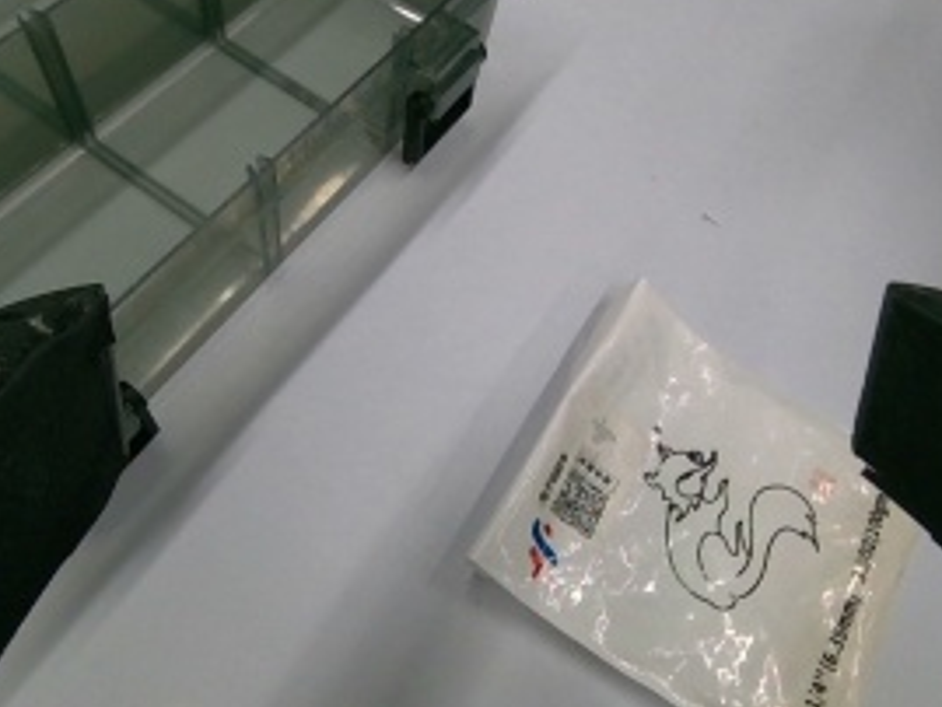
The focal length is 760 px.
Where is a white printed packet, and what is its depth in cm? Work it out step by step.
Position in the image: (695, 537)
Edge pixels: (550, 418), (867, 655)
Span in pixels = sqrt((867 - 550)**2 + (655 - 418)**2) = 396 px
Physical span ~ 7.9 cm
Depth = focal length * physical span / span in pixels = 760 * 7.9 / 396 = 15.2 cm
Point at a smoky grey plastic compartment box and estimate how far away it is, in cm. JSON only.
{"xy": [50, 89], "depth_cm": 17.4}
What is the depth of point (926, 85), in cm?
24.9
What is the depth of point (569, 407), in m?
0.167
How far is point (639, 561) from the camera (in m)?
0.159
